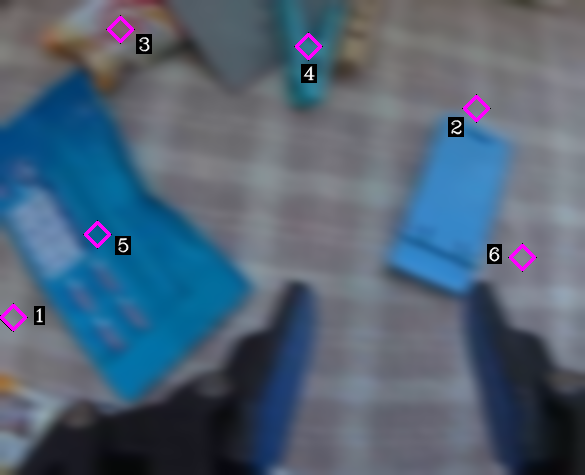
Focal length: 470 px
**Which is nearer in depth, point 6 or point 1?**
point 1

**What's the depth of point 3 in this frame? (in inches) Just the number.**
7

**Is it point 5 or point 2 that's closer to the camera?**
point 5

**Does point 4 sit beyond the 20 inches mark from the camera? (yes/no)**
no

